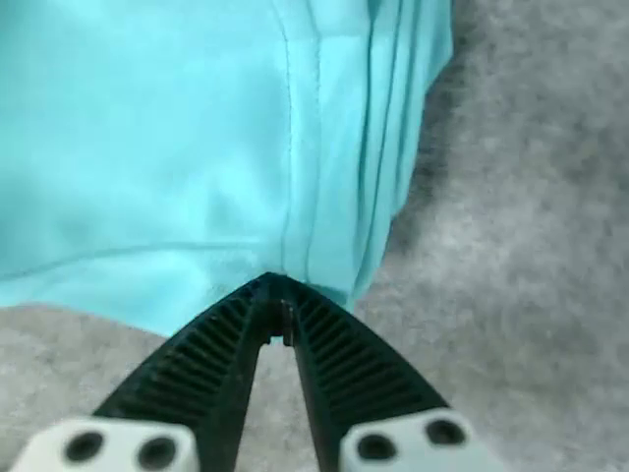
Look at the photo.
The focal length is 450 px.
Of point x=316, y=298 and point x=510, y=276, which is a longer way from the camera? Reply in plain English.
Seen from the camera, of point x=316, y=298 and point x=510, y=276 the further one is point x=510, y=276.
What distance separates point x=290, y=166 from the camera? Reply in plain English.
Point x=290, y=166 has a depth from the camera of 12.3 cm.
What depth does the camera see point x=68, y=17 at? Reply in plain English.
The z-distance from the camera to point x=68, y=17 is 11.4 cm.
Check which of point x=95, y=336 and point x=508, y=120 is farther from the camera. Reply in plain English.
When point x=95, y=336 and point x=508, y=120 are compared by camera distance, the farther is point x=95, y=336.
